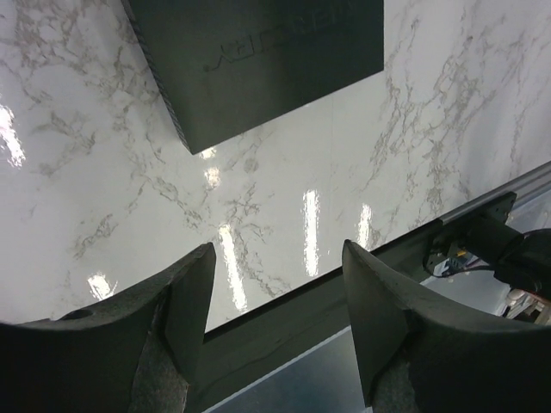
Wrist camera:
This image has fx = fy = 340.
<question>How long would a straight line from point (410, 192) to point (216, 336) be in inches?</question>
<answer>10.8</answer>
<question>Identify whichever of point (127, 121) and point (497, 75) lies farther from the camera.</question>
<answer>point (497, 75)</answer>
<question>Out of point (216, 336) and point (410, 192), which is closer in?</question>
<answer>point (216, 336)</answer>
<question>How far does the camera sit from point (447, 118) in inches?</question>
<answer>14.4</answer>
<question>What is the depth value of point (221, 278) in inches?</question>
<answer>12.3</answer>
<question>In this picture, how far from the camera is point (432, 153) in inches?</question>
<answer>15.2</answer>
<question>Find the real distance, not the image one, between point (497, 75) and point (221, 278). I need it in inches.</question>
<answer>14.6</answer>
